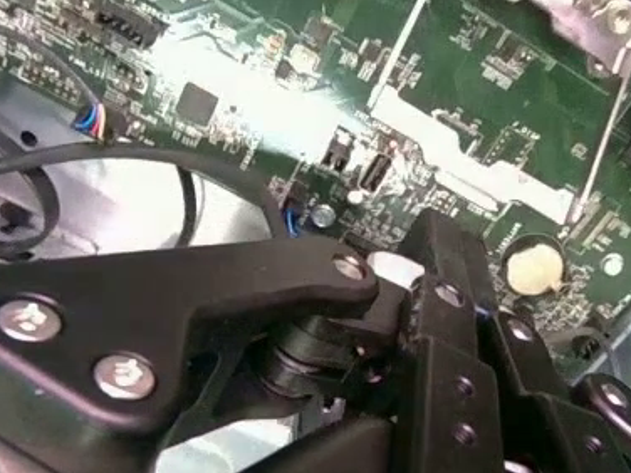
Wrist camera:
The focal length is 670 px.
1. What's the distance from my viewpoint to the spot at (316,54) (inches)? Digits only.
8.1
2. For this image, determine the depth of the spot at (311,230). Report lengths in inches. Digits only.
9.1
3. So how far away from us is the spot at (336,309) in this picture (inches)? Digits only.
4.4
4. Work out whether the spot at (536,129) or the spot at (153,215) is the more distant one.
spot at (153,215)
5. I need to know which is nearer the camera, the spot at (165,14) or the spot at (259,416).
spot at (259,416)
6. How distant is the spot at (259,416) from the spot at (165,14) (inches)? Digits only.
5.5
